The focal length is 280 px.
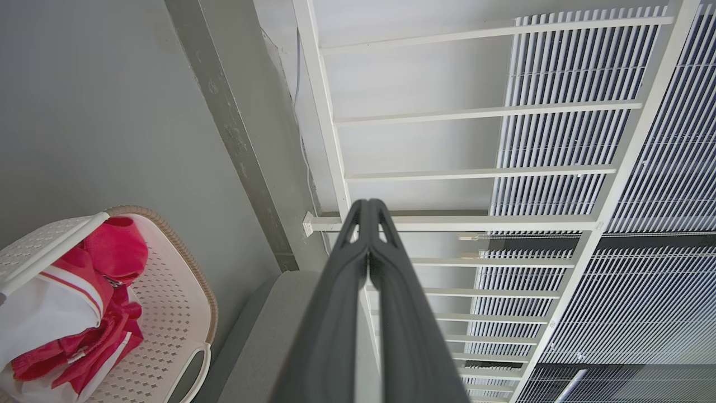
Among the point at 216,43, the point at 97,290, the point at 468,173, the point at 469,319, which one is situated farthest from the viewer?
the point at 469,319

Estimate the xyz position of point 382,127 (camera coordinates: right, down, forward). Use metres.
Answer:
(0.094, -0.244, 1.033)

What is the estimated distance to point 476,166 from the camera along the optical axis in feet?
3.504

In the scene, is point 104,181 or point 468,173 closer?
point 104,181

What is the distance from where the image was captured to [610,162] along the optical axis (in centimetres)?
79.0

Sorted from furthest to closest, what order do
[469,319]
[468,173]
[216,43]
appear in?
[469,319]
[468,173]
[216,43]

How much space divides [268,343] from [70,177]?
0.468 meters

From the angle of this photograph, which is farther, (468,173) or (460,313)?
(460,313)

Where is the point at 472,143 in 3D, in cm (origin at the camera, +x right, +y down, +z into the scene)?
(43.0, -18.5, 101.9)

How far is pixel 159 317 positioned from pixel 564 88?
41.86 inches

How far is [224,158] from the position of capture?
710 mm

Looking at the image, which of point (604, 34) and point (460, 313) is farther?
point (460, 313)

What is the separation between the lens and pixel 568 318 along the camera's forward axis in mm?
1254

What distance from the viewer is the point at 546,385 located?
5.207ft

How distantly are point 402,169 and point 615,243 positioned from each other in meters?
0.868

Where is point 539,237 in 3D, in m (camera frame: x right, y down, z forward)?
(0.718, 0.177, 1.066)

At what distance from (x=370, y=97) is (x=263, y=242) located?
0.622 m

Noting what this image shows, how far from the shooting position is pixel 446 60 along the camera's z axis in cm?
87.5

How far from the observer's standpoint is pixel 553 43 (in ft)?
2.203

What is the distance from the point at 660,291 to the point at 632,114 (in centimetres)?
96.3

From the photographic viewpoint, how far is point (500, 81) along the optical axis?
887 mm

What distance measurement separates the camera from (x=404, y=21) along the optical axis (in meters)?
0.815

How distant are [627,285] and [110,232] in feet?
5.518
